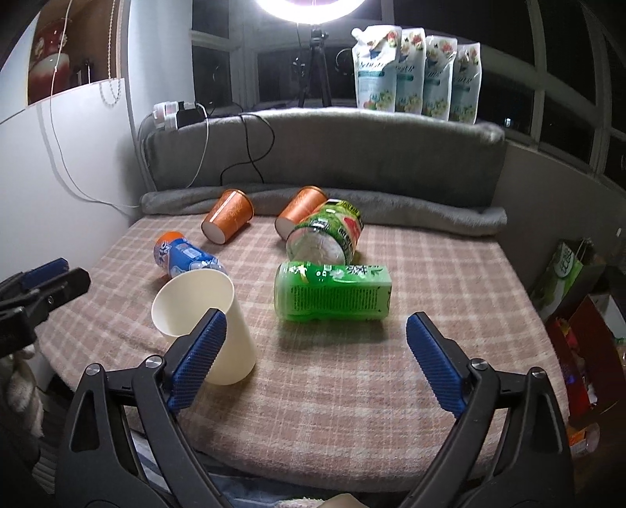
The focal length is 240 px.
If every pixel's x is replaced by image width minus x, does the green bottle seen at <309, 292> then sit to the left or right of the white paper cup seen at <186, 299>? left
In a mirrored, selfie-style preview of this shot, which way from the white paper cup seen at <186, 299> is the green bottle seen at <309, 292>: right or left? left
